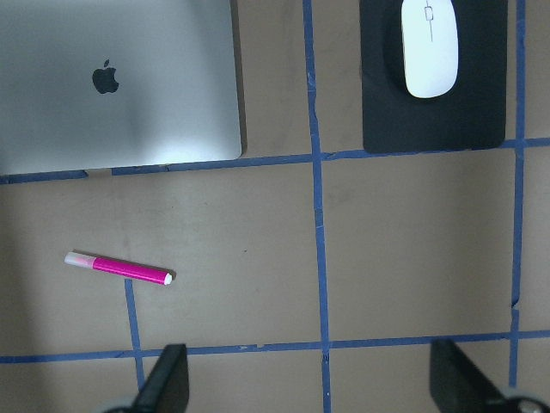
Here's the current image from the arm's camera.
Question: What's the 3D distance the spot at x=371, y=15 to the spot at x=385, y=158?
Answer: About 16.3cm

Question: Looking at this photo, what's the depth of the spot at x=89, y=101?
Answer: About 46.9cm

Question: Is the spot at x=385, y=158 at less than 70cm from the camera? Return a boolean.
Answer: True

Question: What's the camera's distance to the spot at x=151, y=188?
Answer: About 49.2cm

